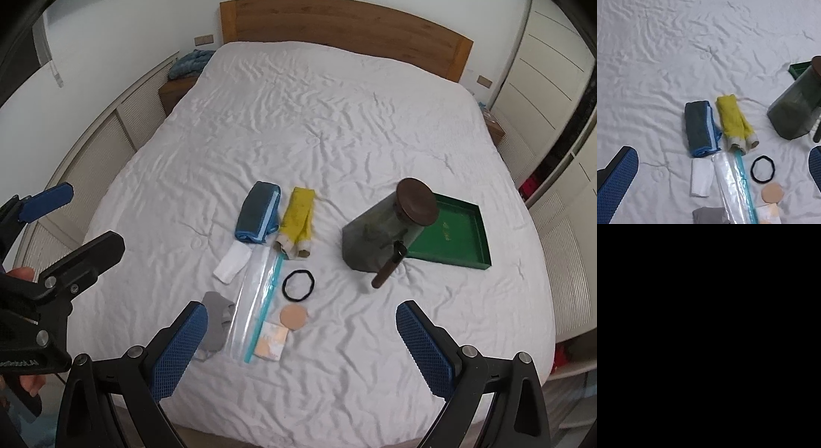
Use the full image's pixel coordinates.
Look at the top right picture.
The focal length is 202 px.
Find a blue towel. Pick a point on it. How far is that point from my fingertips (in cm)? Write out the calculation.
Where the fingertips would meet: at (719, 143), depth ≈ 13.1 cm
Blue towel: at (700, 127), depth ≈ 50.5 cm
Ahead = object depth - fingertip depth = 50.5 - 13.1 = 37.4 cm
Right of the fingertips ≈ -4.9 cm
Down from the fingertips ≈ 5.8 cm
Distance = √(ahead² + right² + down²) = √(37.4² + (-4.9)² + 5.8²) = 38.2 cm
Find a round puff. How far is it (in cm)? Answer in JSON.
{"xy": [771, 193], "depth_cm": 43.4}
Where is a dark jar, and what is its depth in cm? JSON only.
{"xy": [802, 105], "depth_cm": 46.7}
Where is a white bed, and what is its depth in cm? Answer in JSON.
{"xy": [662, 40], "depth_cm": 83.8}
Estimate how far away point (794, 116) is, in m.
0.49
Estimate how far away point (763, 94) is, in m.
0.64
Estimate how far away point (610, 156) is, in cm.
47.2
